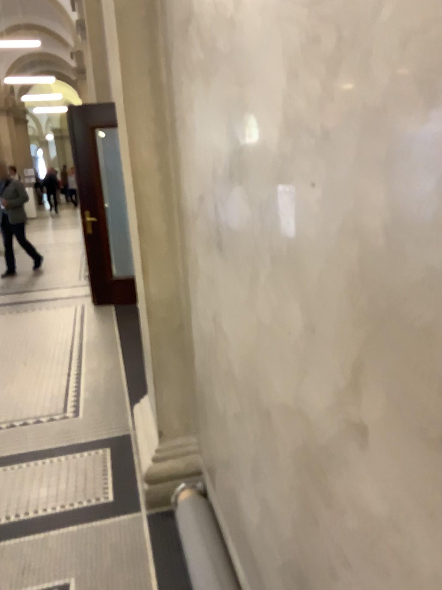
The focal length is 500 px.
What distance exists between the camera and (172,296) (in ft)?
7.11

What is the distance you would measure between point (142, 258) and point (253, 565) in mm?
1209

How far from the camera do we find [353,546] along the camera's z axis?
0.78 m

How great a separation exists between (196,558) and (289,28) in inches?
68.3

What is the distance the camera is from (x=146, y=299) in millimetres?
2156

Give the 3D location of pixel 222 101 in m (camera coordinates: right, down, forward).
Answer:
(0.00, -0.46, 1.20)

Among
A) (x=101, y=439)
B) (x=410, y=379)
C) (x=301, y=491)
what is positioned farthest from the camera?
(x=101, y=439)

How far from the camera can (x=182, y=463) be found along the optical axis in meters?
2.31

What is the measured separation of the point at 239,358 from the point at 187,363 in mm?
935

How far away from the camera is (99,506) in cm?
234

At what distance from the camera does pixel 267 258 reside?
1.02m

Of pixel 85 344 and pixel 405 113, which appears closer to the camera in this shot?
pixel 405 113

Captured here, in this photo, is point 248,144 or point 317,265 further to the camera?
point 248,144

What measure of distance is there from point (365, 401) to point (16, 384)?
3.57 meters

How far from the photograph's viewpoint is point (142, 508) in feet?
7.49

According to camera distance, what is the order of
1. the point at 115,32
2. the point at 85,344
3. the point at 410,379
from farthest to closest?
the point at 85,344
the point at 115,32
the point at 410,379

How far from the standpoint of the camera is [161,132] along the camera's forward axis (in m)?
2.02

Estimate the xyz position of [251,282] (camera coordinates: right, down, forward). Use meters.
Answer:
(0.07, -0.03, 1.15)

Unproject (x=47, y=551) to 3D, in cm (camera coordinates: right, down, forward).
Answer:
(-72, 106, 209)

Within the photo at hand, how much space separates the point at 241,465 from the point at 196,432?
2.65ft

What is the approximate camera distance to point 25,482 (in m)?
2.56

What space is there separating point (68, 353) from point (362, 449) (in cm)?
395

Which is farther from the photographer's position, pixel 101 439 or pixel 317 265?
pixel 101 439
